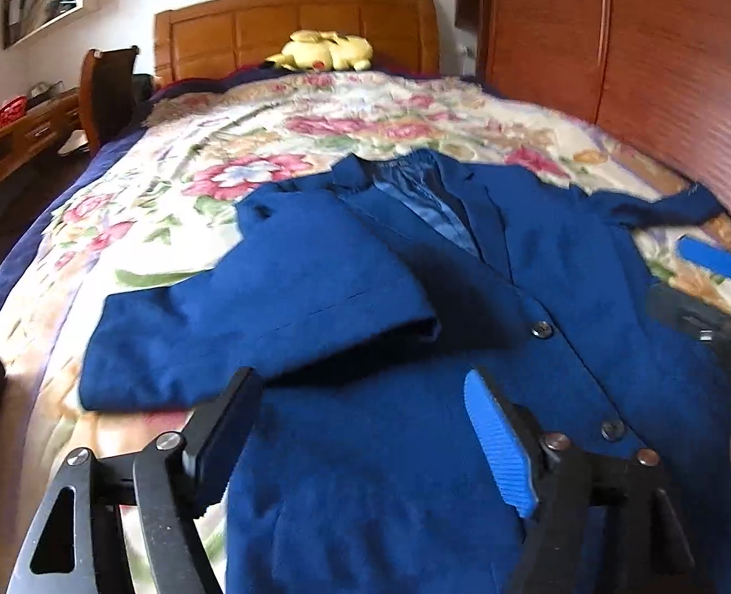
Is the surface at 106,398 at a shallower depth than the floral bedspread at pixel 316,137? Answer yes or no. Yes
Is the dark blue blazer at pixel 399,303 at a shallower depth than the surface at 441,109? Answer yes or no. Yes
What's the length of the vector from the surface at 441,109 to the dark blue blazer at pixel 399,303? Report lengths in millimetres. About 890 millimetres, straight-line.
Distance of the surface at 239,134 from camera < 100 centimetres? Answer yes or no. Yes
